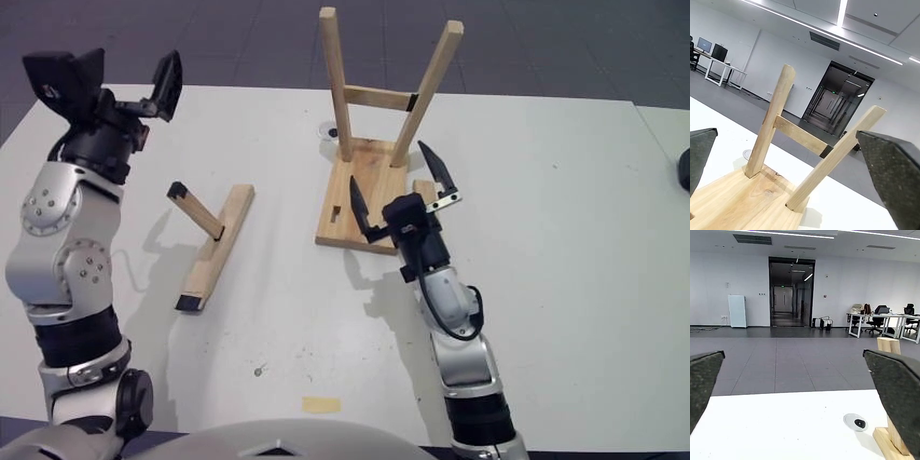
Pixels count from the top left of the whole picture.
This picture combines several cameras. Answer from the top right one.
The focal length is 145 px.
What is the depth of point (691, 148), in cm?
7.0
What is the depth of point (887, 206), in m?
0.066
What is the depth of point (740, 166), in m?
0.301
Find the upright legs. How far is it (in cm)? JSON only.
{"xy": [770, 122], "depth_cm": 26.0}
